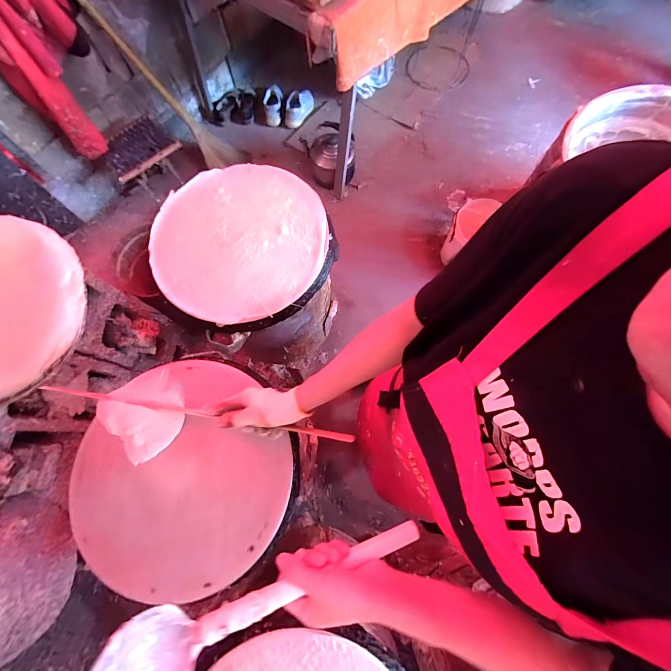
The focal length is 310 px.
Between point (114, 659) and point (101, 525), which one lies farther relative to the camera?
point (101, 525)

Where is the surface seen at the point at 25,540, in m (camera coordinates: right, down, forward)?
(-0.682, 0.451, 0.691)

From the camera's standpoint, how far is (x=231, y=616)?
302 mm

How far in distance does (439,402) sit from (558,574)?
0.15 m

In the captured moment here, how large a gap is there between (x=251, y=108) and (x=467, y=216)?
1.43 m

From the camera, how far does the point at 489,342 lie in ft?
0.87

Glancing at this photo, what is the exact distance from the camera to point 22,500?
2.411 feet

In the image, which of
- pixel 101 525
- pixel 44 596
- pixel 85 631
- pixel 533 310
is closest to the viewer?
pixel 533 310

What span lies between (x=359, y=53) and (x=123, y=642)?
146.6cm

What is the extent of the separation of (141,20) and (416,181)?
141.1 cm

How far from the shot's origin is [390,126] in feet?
6.26

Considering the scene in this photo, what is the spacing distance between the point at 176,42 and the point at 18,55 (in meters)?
0.79

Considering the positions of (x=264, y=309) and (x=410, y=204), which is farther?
(x=410, y=204)

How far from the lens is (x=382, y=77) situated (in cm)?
194.2

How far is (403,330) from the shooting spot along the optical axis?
0.43m

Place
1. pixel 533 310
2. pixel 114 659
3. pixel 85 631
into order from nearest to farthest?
pixel 533 310
pixel 114 659
pixel 85 631

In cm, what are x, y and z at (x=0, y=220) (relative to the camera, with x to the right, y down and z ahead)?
(-70.7, -24.3, 66.1)

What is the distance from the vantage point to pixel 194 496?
54.4 centimetres

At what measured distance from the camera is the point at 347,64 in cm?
102.1

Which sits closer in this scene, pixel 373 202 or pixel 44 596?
pixel 44 596

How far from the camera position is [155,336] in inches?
40.02

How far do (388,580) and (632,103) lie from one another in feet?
4.92

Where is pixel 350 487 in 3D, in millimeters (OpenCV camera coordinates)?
(62, 619, 1281)
